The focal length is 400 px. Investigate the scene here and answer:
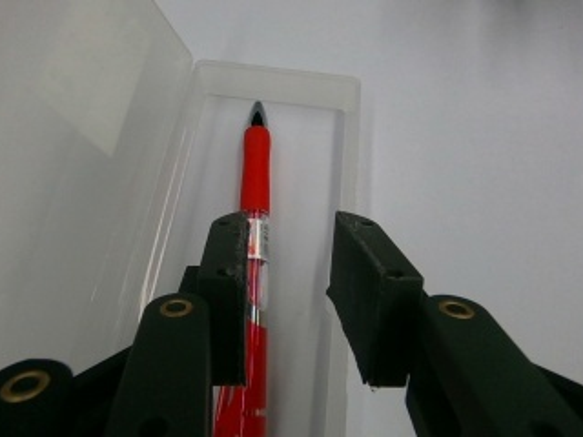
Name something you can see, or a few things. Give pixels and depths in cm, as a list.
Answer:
- red pen (254,173): 16.0 cm
- case lid (26,153): 9.9 cm

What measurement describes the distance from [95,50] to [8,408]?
0.110 meters

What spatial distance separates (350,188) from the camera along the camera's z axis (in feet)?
0.567

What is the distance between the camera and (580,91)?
0.205 meters

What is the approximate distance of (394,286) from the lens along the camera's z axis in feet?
0.249

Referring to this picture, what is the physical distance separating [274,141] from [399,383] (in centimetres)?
12.3

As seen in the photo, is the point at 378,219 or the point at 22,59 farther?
the point at 378,219

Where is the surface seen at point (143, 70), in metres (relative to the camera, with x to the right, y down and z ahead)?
(-0.057, -0.057, 0.146)

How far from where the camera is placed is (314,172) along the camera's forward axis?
174 mm

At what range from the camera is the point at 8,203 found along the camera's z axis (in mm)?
95

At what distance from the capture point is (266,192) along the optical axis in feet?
0.525

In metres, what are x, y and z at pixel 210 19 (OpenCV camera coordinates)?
(-0.044, -0.108, 0.209)

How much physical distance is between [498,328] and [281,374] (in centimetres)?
8.7

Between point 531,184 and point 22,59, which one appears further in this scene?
point 531,184

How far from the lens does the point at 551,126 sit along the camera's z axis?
7.69 inches

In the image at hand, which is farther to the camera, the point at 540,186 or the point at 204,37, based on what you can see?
the point at 204,37

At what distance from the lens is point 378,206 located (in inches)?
6.71

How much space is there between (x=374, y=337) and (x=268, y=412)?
2.91 inches
